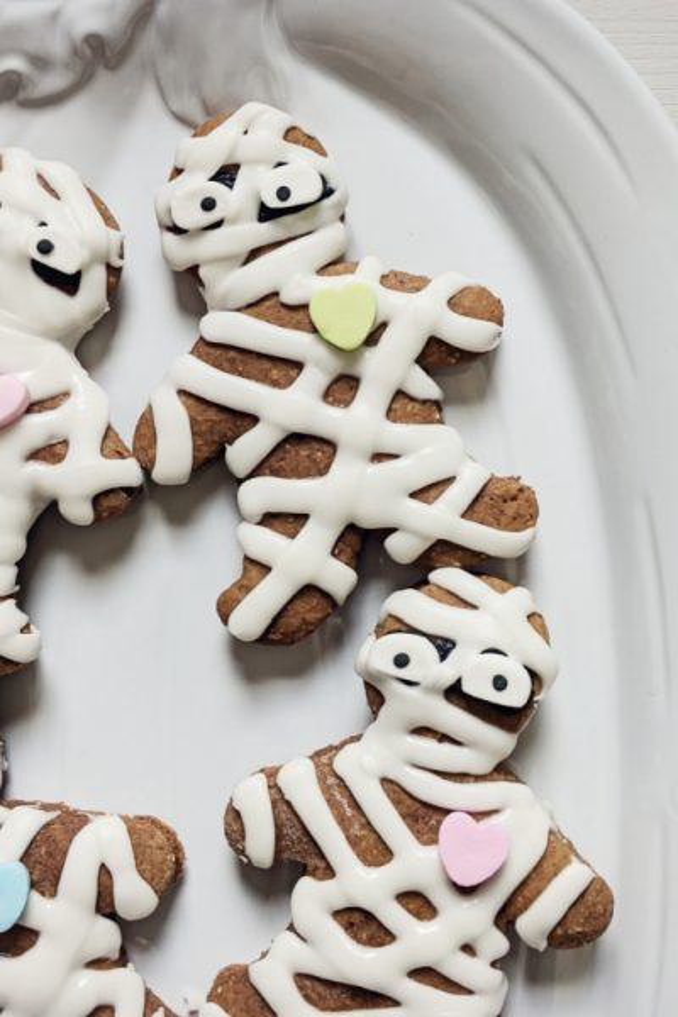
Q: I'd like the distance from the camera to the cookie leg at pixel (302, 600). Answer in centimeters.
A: 38.8 centimeters
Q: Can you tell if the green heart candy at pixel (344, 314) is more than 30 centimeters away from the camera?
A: yep
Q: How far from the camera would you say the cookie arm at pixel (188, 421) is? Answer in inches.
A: 15.4 inches
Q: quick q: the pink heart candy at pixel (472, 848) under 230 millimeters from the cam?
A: nope
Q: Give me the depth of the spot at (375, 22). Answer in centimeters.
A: 39.8 centimeters
